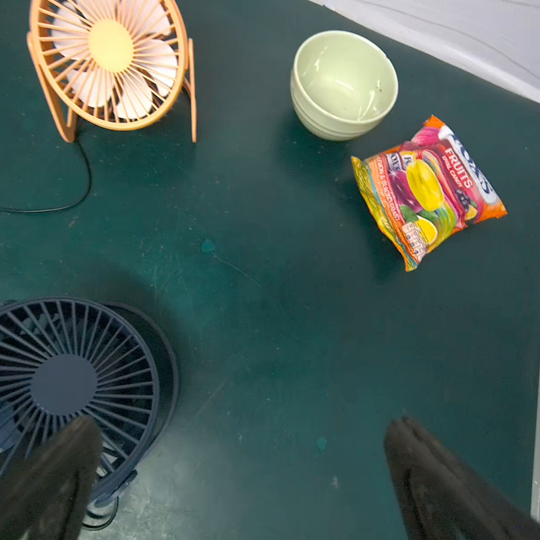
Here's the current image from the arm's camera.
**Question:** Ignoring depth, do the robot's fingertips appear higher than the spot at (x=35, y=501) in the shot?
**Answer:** yes

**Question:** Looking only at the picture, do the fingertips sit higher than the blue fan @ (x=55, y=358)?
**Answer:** no

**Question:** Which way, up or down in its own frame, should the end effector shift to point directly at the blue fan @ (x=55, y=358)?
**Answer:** down

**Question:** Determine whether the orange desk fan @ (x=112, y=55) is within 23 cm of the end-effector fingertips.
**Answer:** no

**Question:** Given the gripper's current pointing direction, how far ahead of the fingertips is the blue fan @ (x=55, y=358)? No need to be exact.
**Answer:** roughly 4 in

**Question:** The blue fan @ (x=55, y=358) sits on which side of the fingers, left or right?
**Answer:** left

